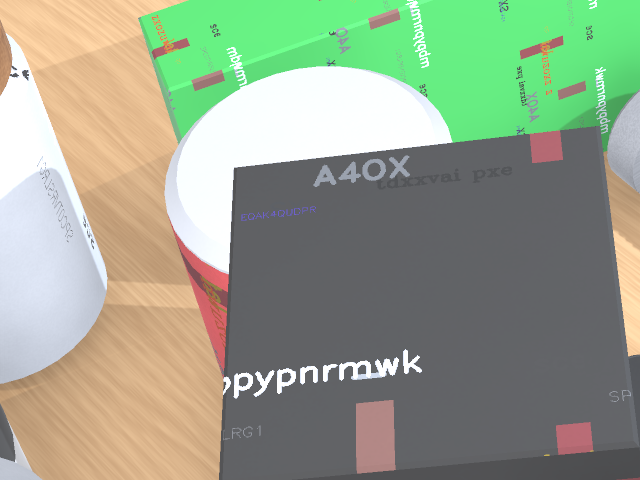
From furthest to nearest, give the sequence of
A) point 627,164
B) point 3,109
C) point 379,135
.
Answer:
point 627,164
point 3,109
point 379,135

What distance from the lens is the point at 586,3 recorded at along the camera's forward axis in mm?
586

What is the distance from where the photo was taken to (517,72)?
1.959ft

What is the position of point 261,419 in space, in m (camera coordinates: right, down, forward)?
(-0.010, 0.030, 0.338)

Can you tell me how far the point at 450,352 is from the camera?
34.1 cm

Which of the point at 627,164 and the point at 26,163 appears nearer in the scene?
the point at 26,163

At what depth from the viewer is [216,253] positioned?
1.596 feet

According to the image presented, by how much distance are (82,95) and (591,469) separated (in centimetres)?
39.8

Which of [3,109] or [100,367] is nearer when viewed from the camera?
[3,109]

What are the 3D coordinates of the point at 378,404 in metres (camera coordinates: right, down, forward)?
(0.010, 0.028, 0.336)

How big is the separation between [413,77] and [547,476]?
271mm

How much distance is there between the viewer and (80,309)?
60.6cm

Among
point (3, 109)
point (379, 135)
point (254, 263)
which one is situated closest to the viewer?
point (254, 263)

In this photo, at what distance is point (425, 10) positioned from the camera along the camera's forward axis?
0.569m

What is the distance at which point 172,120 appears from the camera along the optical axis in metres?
0.599

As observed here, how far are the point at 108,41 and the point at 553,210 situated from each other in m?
0.377

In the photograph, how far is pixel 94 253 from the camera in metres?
0.613

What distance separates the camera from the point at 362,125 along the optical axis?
1.654 ft

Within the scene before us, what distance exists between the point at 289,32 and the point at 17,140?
8.3 cm

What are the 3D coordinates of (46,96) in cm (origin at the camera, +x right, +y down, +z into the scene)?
(-9.5, -5.0, 69.7)

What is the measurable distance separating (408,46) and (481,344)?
9.73 inches

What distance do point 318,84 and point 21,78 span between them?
0.305 feet
